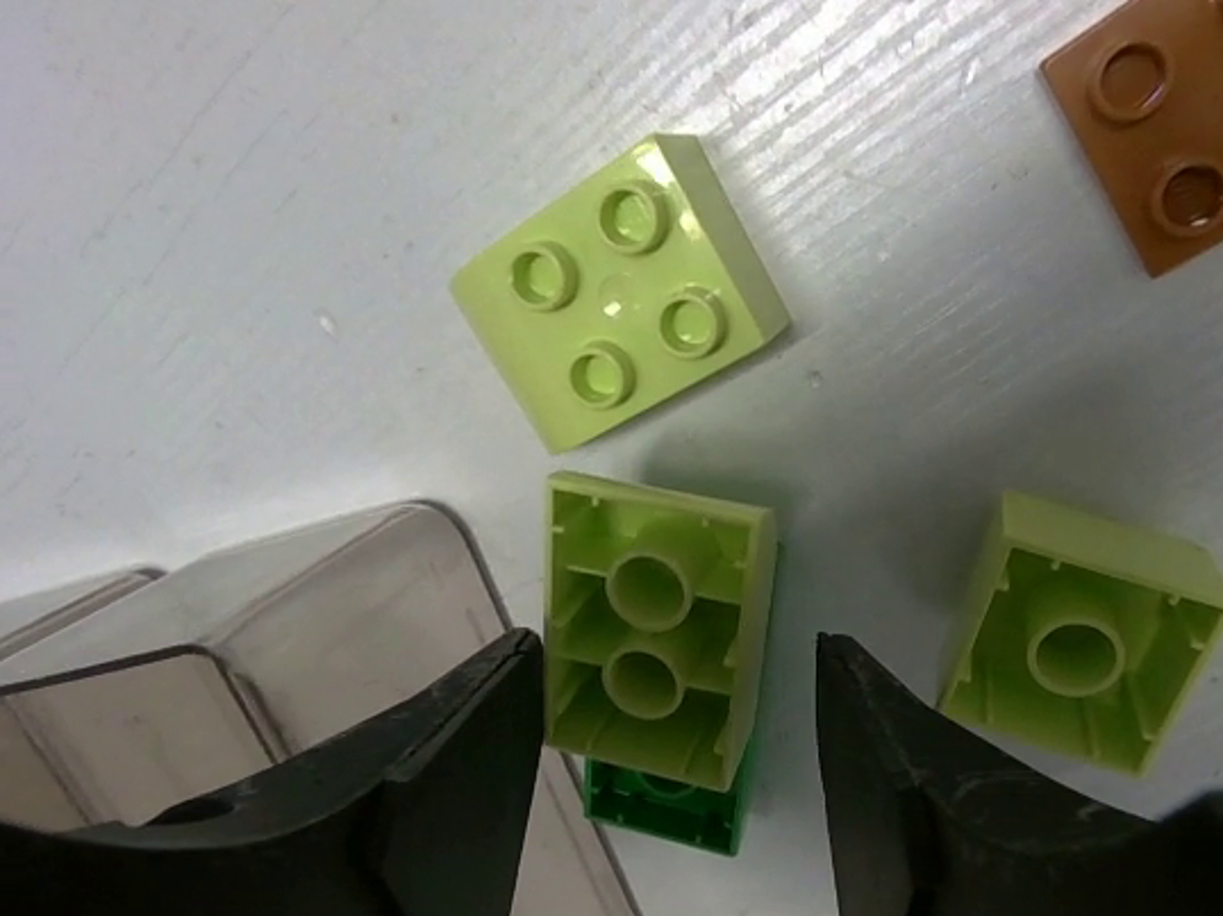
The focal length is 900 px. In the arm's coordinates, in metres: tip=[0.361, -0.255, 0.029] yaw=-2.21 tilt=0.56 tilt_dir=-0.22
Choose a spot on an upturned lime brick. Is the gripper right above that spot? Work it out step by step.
Upturned lime brick: pixel (655, 626)
Spot straight below the gripper: (678, 654)
Offset right in the picture ≈ 0.001 m
Offset up in the picture ≈ 0.012 m
Picture right, in the arm's axes = (cos(yaw), sin(yaw)) = (cos(-2.21), sin(-2.21)) = (-0.597, -0.803)
Picture up, in the arm's axes = (-sin(yaw), cos(yaw)) = (0.803, -0.597)
Move = offset right × picture right + offset up × picture up = 0.001 × (-0.597, -0.803) + 0.012 × (0.803, -0.597) = (0.009, -0.008) m
New position = tip + move = (0.361, -0.255) + (0.009, -0.008) = (0.370, -0.263) m
Distance to move = √(0.009² + (-0.008)²) = 0.012 m
Lined up (within 0.02 m)? 0.012 < 0.02, so yes
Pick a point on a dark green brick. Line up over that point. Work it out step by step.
Dark green brick: pixel (664, 801)
Spot straight below the gripper: (678, 654)
Offset right in the picture ≈ -0.007 m
Offset up in the picture ≈ -0.040 m
Picture right, in the arm's axes = (cos(yaw), sin(yaw)) = (cos(-2.21), sin(-2.21)) = (-0.597, -0.803)
Picture up, in the arm's axes = (-sin(yaw), cos(yaw)) = (0.803, -0.597)
Move = offset right × picture right + offset up × picture up = -0.007 × (-0.597, -0.803) + (-0.040) × (0.803, -0.597) = (-0.028, 0.030) m
New position = tip + move = (0.361, -0.255) + (-0.028, 0.030) = (0.333, -0.225) m
Distance to move = √((-0.028)² + 0.030²) = 0.041 m
Lined up to begin with (within 0.02 m)? 0.041 ≥ 0.02, so no
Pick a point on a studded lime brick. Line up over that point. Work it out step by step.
Studded lime brick: pixel (619, 307)
Spot straight below the gripper: (678, 654)
Offset right in the picture ≈ -0.007 m
Offset up in the picture ≈ 0.056 m
Picture right, in the arm's axes = (cos(yaw), sin(yaw)) = (cos(-2.21), sin(-2.21)) = (-0.597, -0.803)
Picture up, in the arm's axes = (-sin(yaw), cos(yaw)) = (0.803, -0.597)
Move = offset right × picture right + offset up × picture up = -0.007 × (-0.597, -0.803) + 0.056 × (0.803, -0.597) = (0.049, -0.028) m
New position = tip + move = (0.361, -0.255) + (0.049, -0.028) = (0.410, -0.283) m
Distance to move = √(0.049² + (-0.028)²) = 0.056 m
Lined up to begin with (within 0.02 m)? 0.056 ≥ 0.02, so no
